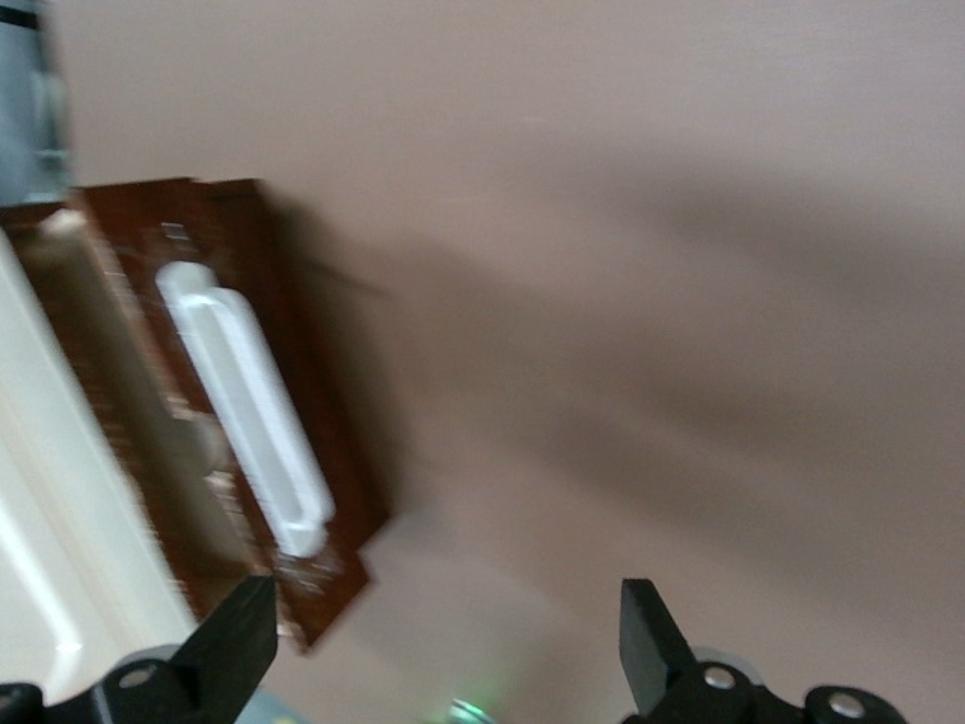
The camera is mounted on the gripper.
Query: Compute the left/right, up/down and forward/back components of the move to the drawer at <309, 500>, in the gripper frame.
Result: Left: 0.120 m, down: 0.091 m and forward: 0.267 m.
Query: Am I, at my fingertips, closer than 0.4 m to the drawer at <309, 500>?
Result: Yes.
